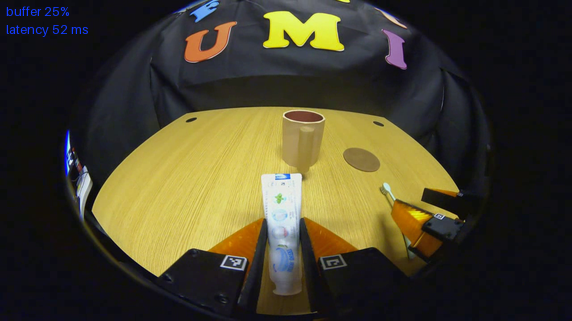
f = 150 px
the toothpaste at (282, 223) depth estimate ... 133 mm
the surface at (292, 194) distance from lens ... 141 mm
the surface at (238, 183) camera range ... 220 mm
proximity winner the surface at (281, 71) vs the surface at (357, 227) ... the surface at (357, 227)
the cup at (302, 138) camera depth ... 184 mm
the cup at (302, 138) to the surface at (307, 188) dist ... 90 mm
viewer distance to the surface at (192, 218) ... 159 mm
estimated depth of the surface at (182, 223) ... 148 mm
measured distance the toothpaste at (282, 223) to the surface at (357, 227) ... 111 mm
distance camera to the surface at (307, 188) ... 218 mm
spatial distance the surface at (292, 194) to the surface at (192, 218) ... 151 mm
